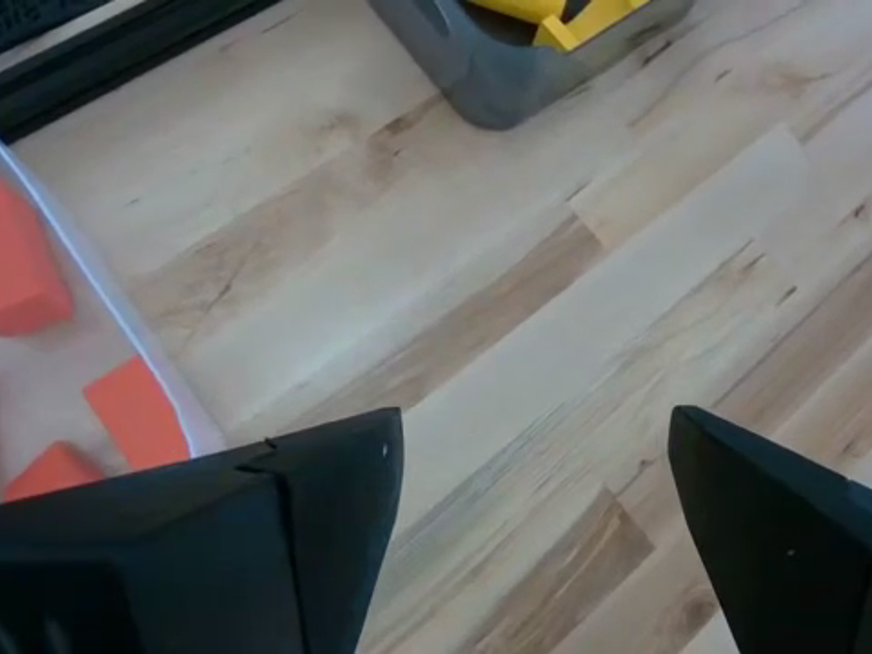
Which way, and how far, should the hand shift sideways to be centered on the red block at (13, 298)?
[A] right by 207 mm [B] left by 207 mm
B
Would a 200 mm advance of the TCP along its approach vector fall short of the red block at (13, 298)?
[A] No [B] Yes
A
